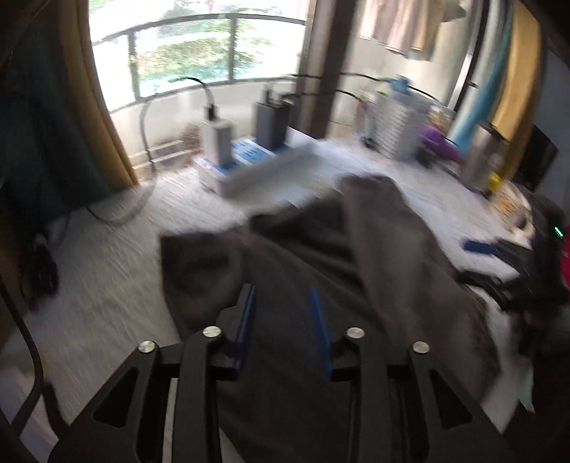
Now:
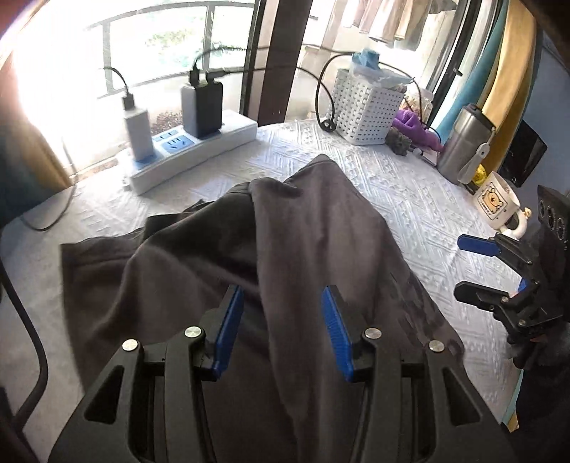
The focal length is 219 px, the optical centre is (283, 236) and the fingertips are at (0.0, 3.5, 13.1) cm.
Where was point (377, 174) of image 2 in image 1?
[414, 186]
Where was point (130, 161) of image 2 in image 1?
[213, 166]
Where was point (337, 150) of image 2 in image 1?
[380, 165]
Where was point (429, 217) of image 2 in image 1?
[455, 220]
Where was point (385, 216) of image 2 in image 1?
[425, 221]
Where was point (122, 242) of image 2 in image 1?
[224, 236]
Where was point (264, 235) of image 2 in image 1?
[359, 232]
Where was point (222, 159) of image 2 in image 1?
[289, 169]
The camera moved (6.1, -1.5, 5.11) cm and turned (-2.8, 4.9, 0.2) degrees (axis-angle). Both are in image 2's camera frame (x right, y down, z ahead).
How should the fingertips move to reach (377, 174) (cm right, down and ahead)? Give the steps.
In image 1: (414, 186)
Lens distortion: too large to triangulate
Depth ≈ 29.4 cm
Right of the camera ≈ 14.0 cm
Down from the camera ≈ -9.1 cm
From the fingertips = (right, down, depth) - fingertips = (14.0, -9.1, 29.4) - (0.0, 3.5, 13.1) = (14.0, -12.6, 16.3) cm
Between the fingers? no
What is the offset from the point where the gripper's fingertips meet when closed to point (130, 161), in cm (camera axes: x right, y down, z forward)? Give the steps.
In image 1: (213, 166)
Lens distortion: too large to triangulate
Depth ≈ 19.4 cm
Right of the camera ≈ -17.3 cm
Down from the camera ≈ -8.5 cm
From the fingertips = (right, down, depth) - fingertips = (-17.3, -8.5, 19.4) - (0.0, 3.5, 13.1) = (-17.3, -12.0, 6.3) cm
Between the fingers? no
